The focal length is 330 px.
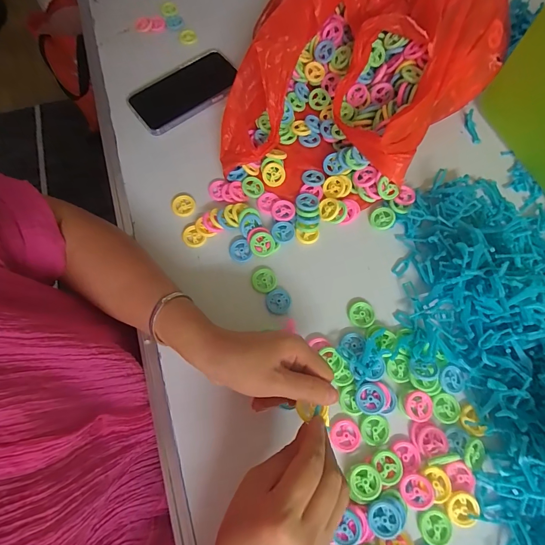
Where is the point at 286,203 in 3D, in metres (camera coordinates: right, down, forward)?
(0.018, -0.087, 0.419)

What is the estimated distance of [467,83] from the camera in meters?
0.428

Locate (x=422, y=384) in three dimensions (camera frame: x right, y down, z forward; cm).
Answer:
(15.5, 11.5, 34.2)

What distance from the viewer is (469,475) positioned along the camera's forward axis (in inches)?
12.64

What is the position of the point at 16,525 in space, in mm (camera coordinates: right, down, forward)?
(-171, 169, 221)

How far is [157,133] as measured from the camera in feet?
1.535

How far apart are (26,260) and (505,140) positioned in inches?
23.34

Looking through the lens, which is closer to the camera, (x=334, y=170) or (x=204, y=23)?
(x=334, y=170)

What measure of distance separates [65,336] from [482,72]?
0.568m

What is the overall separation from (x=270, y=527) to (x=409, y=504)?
0.168 meters

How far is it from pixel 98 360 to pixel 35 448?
0.260 ft

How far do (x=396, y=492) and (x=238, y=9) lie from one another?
1.346 m

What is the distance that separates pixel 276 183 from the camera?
43.6cm

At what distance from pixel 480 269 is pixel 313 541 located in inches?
11.35

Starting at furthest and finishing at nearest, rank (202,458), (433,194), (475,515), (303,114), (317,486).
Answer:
1. (303,114)
2. (433,194)
3. (202,458)
4. (475,515)
5. (317,486)

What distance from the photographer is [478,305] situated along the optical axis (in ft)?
1.140

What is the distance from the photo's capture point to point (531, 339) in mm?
332

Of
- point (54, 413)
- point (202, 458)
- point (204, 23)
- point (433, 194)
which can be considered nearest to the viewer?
point (54, 413)

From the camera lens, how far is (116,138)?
0.465 metres

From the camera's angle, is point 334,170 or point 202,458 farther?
point 334,170

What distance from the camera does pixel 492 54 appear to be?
1.380ft

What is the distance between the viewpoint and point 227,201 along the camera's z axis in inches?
16.65

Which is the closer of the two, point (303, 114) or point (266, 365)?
point (266, 365)
